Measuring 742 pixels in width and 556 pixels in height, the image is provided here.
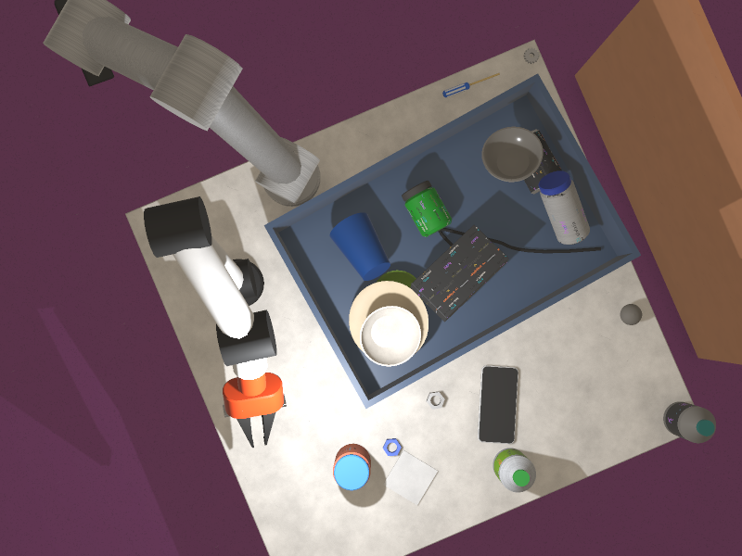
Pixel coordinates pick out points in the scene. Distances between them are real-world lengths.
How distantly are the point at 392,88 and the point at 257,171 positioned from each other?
92.1 centimetres

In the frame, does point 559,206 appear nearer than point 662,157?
Yes

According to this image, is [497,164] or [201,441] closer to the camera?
[497,164]

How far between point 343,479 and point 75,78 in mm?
1575

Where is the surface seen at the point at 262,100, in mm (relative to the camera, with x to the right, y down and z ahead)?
(-309, -508, 2795)

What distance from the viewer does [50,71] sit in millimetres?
2798

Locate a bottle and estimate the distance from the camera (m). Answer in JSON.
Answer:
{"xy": [689, 422], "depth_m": 1.844}

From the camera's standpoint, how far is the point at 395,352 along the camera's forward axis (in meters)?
1.920

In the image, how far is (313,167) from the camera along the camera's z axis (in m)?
1.868

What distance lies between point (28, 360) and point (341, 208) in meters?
1.267

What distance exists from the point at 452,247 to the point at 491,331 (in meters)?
0.177

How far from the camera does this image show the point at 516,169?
189.9 centimetres

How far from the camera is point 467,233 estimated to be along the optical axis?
1893 millimetres

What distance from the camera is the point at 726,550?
275.3 centimetres

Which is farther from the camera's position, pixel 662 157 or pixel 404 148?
pixel 662 157

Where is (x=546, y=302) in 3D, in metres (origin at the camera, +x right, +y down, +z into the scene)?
(0.334, 0.047, 1.856)

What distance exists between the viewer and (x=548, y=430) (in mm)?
1968

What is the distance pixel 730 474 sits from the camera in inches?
108.64
